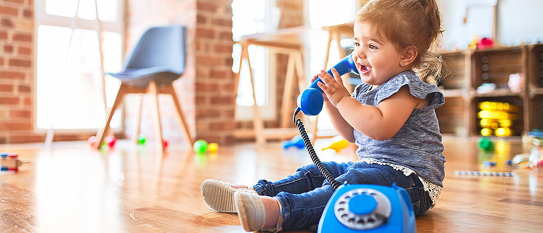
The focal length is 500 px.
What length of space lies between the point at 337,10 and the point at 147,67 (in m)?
2.35

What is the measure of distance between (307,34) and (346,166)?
1.99 meters

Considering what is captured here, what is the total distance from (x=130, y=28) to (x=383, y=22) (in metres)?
3.04

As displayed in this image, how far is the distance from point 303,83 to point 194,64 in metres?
0.77

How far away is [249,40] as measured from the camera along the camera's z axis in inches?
125

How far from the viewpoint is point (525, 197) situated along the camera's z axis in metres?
1.25

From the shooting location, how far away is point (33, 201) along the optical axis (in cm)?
116

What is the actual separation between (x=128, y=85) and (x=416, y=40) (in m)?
2.18

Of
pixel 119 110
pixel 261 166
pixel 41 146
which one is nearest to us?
pixel 261 166

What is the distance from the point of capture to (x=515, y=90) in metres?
4.10

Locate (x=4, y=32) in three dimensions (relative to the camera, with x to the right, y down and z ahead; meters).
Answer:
(-1.67, -0.53, 3.10)

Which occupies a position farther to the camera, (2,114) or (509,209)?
(2,114)

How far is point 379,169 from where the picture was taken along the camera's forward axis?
973 millimetres

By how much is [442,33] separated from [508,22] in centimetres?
381

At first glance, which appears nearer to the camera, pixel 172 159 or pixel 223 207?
pixel 223 207

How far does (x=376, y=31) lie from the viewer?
98 cm

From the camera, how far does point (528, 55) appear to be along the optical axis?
4.13 meters

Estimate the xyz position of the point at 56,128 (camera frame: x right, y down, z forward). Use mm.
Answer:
(-1479, 80, 3416)

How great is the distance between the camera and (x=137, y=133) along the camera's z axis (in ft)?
10.6

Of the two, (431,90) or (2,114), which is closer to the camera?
(431,90)

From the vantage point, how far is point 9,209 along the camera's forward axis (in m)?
1.06

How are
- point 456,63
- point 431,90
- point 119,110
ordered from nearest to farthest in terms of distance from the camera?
point 431,90 < point 119,110 < point 456,63

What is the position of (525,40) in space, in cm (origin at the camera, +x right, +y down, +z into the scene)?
(216, -64, 423)
